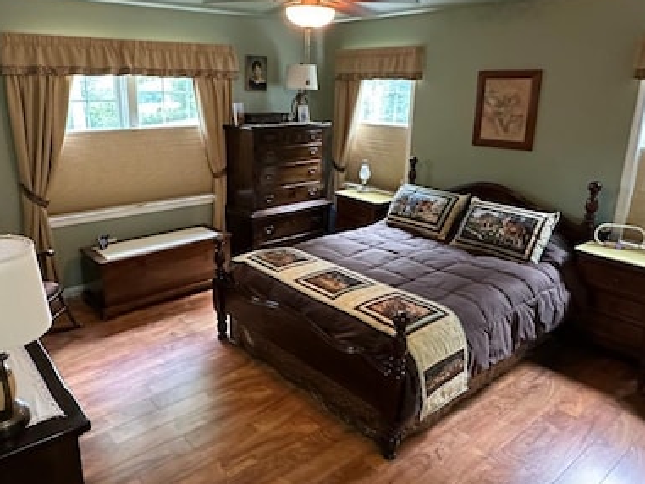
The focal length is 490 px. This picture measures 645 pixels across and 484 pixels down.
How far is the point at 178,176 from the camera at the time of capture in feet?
14.9

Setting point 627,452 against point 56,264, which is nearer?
point 627,452

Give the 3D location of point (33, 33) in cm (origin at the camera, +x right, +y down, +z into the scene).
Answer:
(-214, -154, 340)

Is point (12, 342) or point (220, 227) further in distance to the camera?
point (220, 227)

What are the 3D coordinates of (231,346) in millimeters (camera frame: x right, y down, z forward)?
(-668, 739, 3505)

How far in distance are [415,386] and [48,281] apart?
2755mm

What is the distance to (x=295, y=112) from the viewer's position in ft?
16.0

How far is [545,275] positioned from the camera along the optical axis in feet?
11.3

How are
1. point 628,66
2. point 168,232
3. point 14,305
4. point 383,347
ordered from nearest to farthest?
point 14,305 < point 383,347 < point 628,66 < point 168,232

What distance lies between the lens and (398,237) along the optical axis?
4042mm

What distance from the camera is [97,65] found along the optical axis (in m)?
3.68

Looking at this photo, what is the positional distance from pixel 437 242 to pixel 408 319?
4.87 ft

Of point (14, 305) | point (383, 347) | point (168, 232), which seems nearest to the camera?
point (14, 305)

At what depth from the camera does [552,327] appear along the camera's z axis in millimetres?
3402

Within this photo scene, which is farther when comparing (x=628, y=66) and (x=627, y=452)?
(x=628, y=66)

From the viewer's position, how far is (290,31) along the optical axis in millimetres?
5010

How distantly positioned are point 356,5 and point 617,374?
2.88m

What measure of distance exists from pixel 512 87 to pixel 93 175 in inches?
137

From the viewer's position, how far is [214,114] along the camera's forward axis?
4.53 metres

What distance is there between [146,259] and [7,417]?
107 inches

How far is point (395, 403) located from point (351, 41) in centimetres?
389

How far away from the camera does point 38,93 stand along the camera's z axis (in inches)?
137

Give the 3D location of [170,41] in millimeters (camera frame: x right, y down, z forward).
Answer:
(-1332, -1745, 4104)
